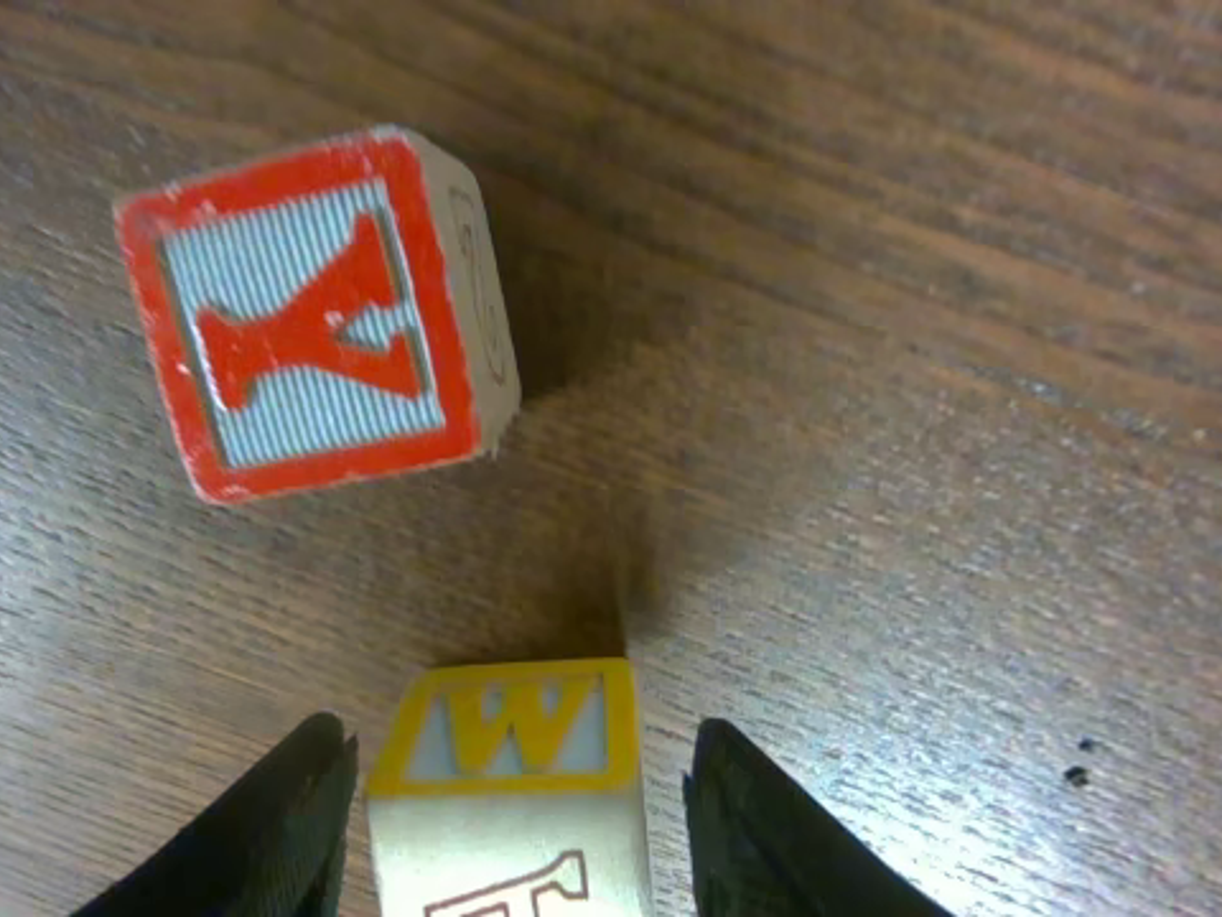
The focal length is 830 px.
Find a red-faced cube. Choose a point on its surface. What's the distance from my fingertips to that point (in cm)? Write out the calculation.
Where the fingertips would meet: at (513, 759), depth ~ 9.5 cm
Red-faced cube: at (309, 255), depth ~ 7.3 cm
Ahead = object depth - fingertip depth = 7.3 - 9.5 = -2.2 cm
Right of the fingertips ~ -1.8 cm
Down from the fingertips ~ -5.3 cm
Straight-line distance = sqrt(ahead**2 + right**2 + down**2) = sqrt((-2.2)**2 + (-1.8)**2 + (-5.3)**2) = 6.0 cm
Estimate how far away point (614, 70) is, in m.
0.10
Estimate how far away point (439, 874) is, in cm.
8.5
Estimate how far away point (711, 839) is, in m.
0.08
